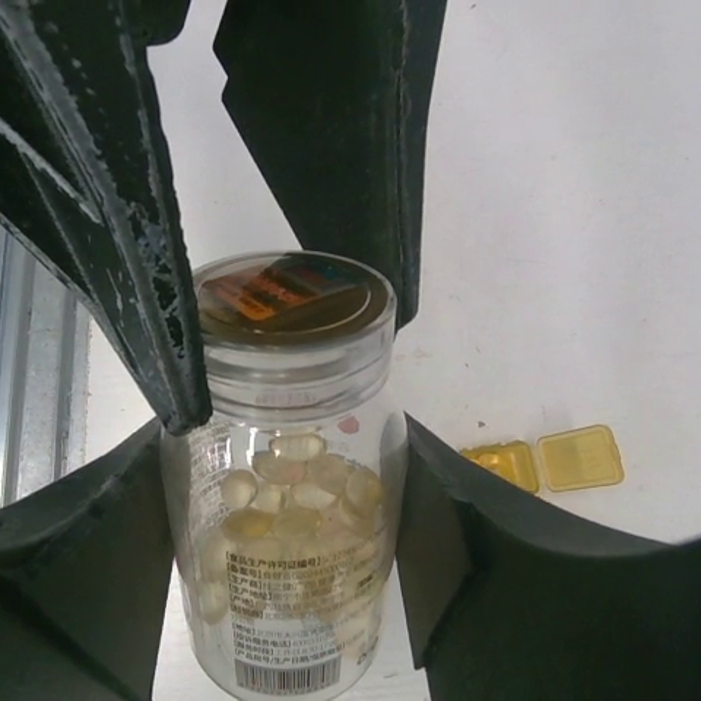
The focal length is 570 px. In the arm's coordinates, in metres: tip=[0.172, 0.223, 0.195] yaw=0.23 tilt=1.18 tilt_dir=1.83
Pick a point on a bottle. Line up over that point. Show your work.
Bottle: at (284, 489)
Going straight down, the gripper lands at: (286, 421)
Error right in the picture ≈ 0.003 m
Error up in the picture ≈ -0.020 m
Picture right, in the arm's axes = (cos(yaw), sin(yaw)) = (cos(0.23), sin(0.23)) = (0.974, 0.228)
Picture up, in the arm's axes = (-sin(yaw), cos(yaw)) = (-0.228, 0.974)
Move = error right · picture right + error up · picture up = 0.003 · (0.974, 0.228) + (-0.020) · (-0.228, 0.974) = (0.007, -0.019) m
Goal = tip + move = (0.172, 0.223) + (0.007, -0.019) = (0.179, 0.204) m
Distance to move = √(0.007² + (-0.019)²) = 0.02025 m
Already lined up (within 0.02 m)? 0.02025 ≥ 0.02, so no
